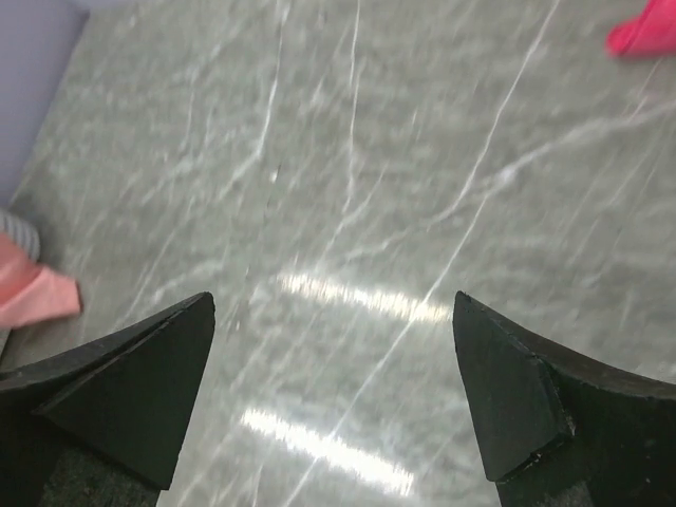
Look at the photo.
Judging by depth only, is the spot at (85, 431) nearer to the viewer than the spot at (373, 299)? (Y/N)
Y
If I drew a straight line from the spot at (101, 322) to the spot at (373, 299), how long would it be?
Roughly 342 millimetres
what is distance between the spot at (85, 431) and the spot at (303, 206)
Roughly 347 millimetres
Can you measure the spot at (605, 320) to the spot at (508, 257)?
Roughly 78 millimetres
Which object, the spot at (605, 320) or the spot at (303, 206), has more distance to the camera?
The spot at (303, 206)
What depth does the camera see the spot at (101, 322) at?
Roughly 487 millimetres
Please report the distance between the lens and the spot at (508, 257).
Roughly 321 millimetres
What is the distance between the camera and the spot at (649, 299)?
Roughly 277 millimetres
